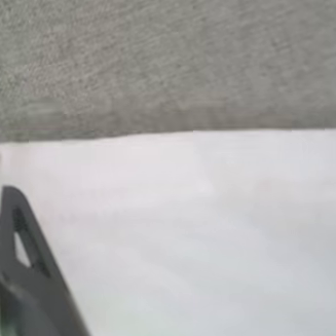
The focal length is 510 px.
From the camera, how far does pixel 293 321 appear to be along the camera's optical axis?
152mm

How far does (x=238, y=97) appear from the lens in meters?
0.158

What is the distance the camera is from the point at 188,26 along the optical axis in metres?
0.153

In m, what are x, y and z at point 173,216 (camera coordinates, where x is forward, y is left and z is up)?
(0.142, -0.001, -0.013)

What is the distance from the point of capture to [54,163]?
0.132 meters

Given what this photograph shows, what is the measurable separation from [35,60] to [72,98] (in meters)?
0.015

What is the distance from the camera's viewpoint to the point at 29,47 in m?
0.136

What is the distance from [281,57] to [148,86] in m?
0.042

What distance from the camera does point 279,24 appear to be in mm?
163

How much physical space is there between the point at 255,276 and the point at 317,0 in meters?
0.084

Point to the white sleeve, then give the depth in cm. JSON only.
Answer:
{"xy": [212, 232], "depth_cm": 14.5}

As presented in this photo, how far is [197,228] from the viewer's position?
5.65 inches

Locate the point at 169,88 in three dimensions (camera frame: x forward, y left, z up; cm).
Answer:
(15.1, 0.0, 2.3)

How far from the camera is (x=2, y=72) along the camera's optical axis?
133 mm

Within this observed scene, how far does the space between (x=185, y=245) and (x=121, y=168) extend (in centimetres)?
2.6
